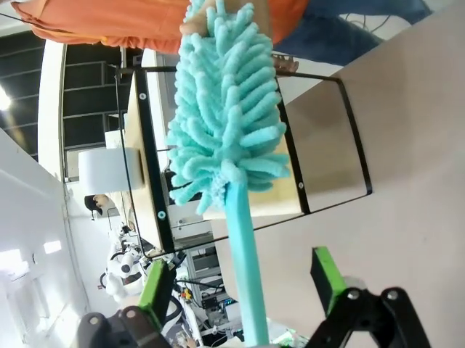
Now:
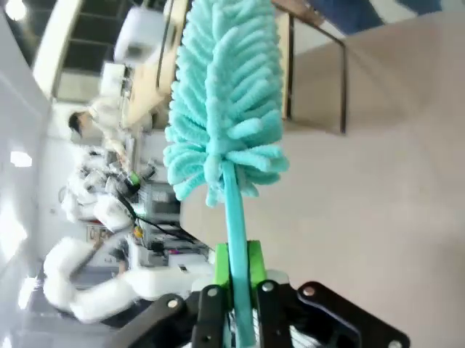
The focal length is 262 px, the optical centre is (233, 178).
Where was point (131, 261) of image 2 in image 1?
[190, 321]
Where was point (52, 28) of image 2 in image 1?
[43, 113]
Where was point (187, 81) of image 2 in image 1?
moved
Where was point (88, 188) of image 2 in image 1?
[123, 268]
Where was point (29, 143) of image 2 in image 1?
[55, 229]
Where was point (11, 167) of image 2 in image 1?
[42, 255]
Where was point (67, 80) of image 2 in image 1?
[72, 158]
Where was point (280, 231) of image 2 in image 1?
hidden
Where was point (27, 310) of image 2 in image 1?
out of view
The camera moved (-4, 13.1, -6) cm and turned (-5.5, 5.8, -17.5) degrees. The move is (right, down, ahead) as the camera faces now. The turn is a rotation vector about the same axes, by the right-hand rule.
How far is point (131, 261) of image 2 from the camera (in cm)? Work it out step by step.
Same point in image 1: (190, 321)
Lens distortion: too large to triangulate
Depth by eye ≈ 243.8 cm
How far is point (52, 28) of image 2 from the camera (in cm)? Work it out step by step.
Same point in image 1: (43, 113)
Lens distortion: too large to triangulate
Depth by eye ≈ 432.4 cm
